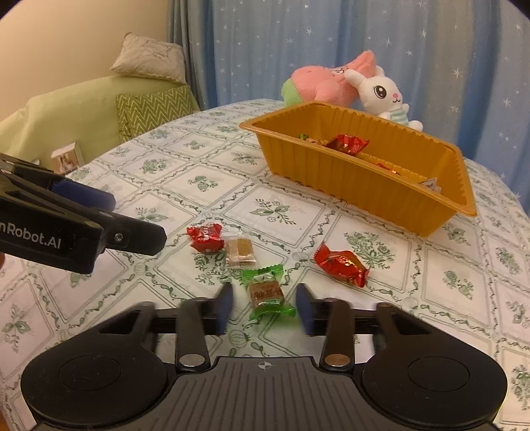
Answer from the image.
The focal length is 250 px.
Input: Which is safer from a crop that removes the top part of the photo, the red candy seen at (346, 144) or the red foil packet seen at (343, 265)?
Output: The red foil packet.
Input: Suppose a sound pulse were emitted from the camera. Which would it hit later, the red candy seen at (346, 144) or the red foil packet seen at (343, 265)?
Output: The red candy.
